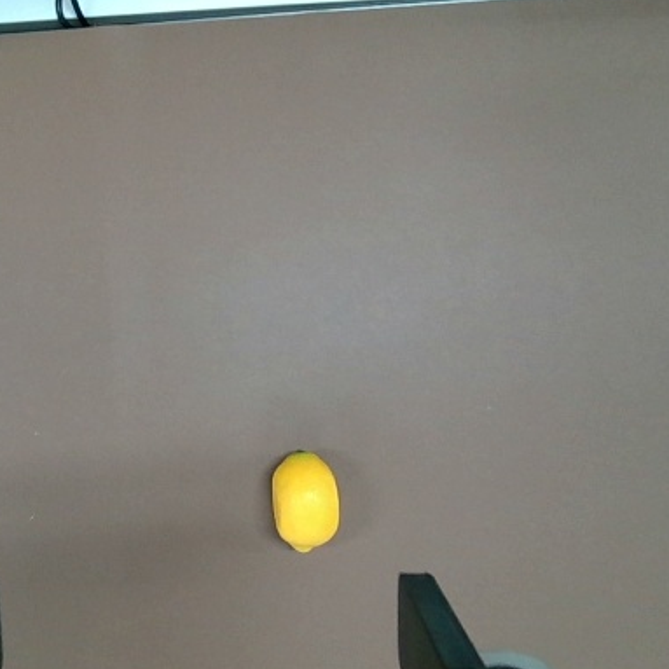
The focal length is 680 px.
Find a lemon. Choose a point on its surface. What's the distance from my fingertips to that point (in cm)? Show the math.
Where the fingertips would meet: pixel (199, 587), depth ≈ 16.4 cm
Lemon: pixel (303, 486), depth ≈ 61.2 cm
Forward = object depth − fingertip depth = 61.2 − 16.4 = 44.8 cm
Right of the fingertips ≈ 6.4 cm
Down from the fingertips ≈ 7.1 cm
Straight-line distance = √(forward² + right² + down²) = √(44.8² + 6.4² + 7.1²) = 45.8 cm
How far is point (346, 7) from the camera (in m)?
0.680
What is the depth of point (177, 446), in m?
0.665
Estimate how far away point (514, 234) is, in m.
0.666
